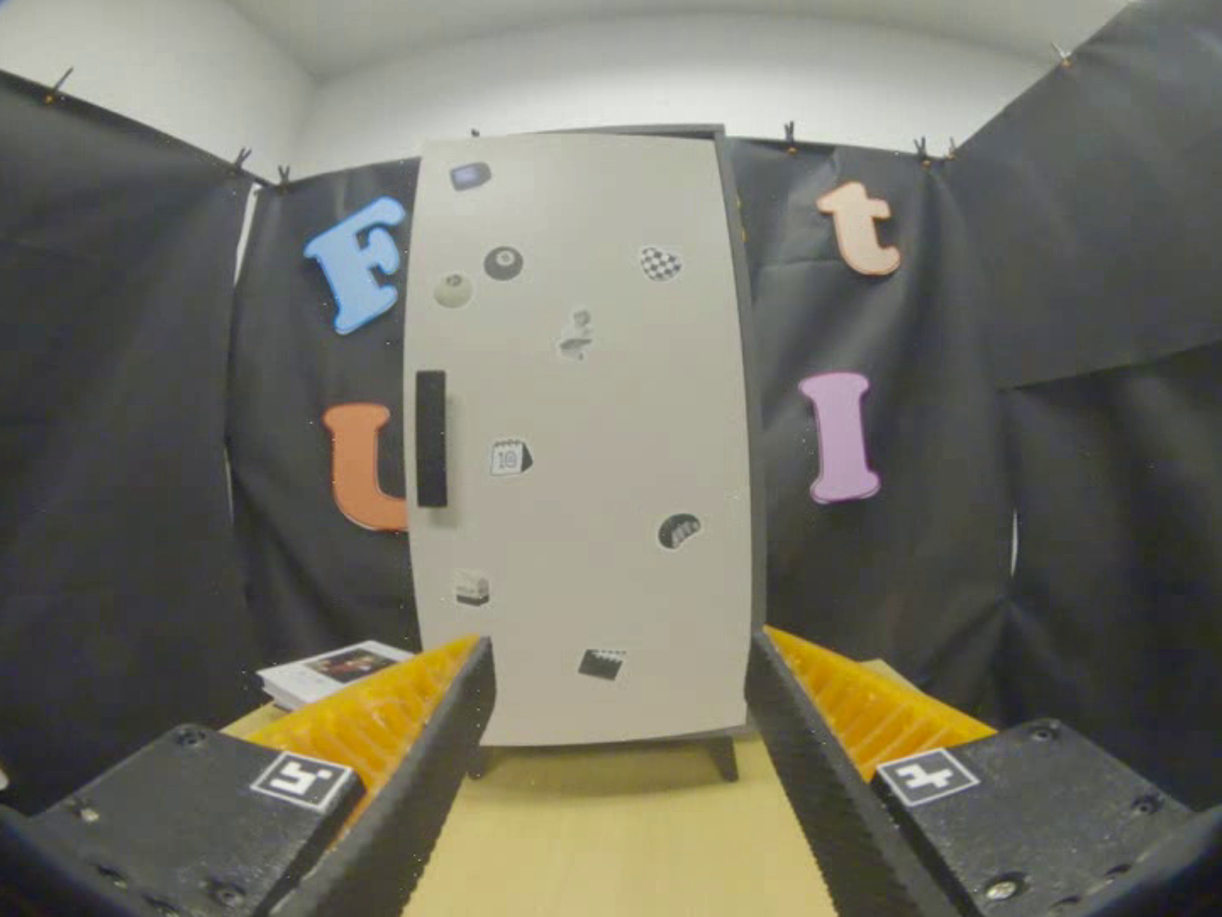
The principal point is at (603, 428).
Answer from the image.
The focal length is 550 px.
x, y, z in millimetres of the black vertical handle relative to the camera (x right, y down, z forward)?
(-141, 13, 431)
